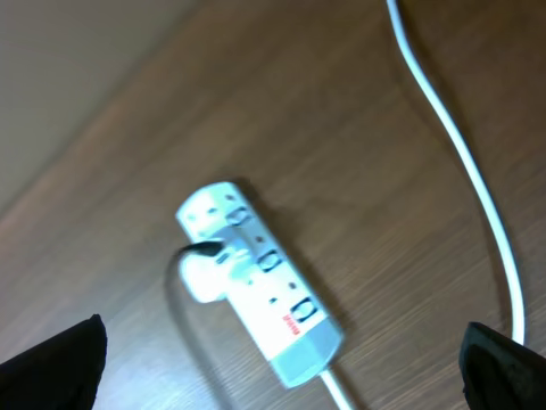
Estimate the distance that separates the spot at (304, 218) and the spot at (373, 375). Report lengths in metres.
0.152 metres.
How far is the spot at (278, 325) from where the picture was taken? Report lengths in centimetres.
32.7 centimetres.
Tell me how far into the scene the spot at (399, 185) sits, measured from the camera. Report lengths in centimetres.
33.3 centimetres.
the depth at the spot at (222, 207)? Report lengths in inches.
14.5 inches.
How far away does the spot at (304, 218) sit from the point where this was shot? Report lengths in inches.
14.2 inches.
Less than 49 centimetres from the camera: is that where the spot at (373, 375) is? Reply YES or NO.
YES.
